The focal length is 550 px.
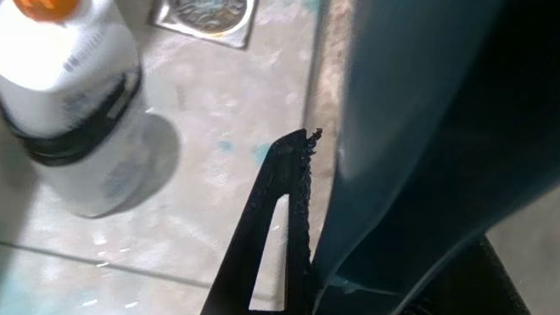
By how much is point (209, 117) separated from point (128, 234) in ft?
0.45

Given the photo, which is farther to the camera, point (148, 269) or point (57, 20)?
point (148, 269)

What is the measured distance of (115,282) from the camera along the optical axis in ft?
1.55

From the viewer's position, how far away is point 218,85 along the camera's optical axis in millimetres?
558

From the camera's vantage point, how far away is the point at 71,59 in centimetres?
29.5

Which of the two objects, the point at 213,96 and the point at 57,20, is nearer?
the point at 57,20

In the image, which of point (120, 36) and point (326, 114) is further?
point (326, 114)

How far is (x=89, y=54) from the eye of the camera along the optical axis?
0.992 ft

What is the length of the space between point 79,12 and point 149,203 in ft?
0.80

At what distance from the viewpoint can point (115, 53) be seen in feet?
1.06

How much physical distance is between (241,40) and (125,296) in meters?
0.28

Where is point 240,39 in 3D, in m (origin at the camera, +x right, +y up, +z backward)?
(-0.041, 0.123, -0.582)

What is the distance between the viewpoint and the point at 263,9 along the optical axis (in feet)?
1.97

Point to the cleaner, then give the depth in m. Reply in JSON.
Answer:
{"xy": [63, 77], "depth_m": 0.296}

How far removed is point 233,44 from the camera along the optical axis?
1.898ft

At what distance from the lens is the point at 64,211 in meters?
0.49

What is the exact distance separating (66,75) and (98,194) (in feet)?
0.53

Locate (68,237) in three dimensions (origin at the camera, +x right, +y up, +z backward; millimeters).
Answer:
(-184, -70, -478)

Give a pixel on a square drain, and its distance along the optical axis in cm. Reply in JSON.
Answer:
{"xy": [206, 0], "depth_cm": 59.3}
